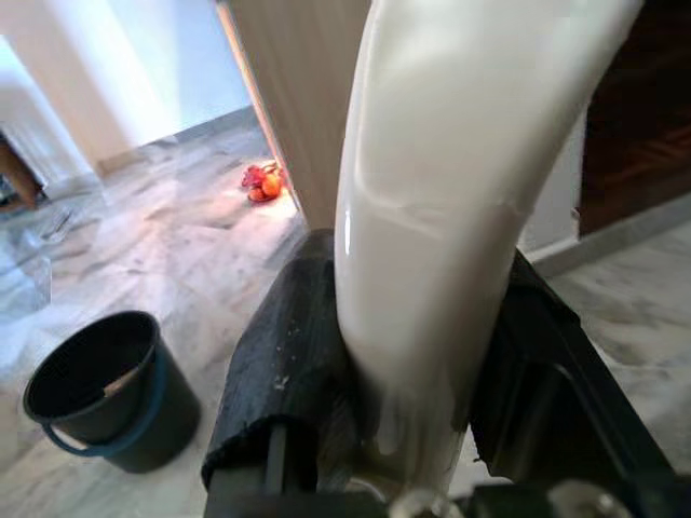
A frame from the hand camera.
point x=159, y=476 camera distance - 0.97 m
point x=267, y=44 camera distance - 1.05 m
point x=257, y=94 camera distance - 1.15 m
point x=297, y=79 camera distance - 1.11 m
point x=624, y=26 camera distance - 0.08 m
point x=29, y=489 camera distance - 1.04 m
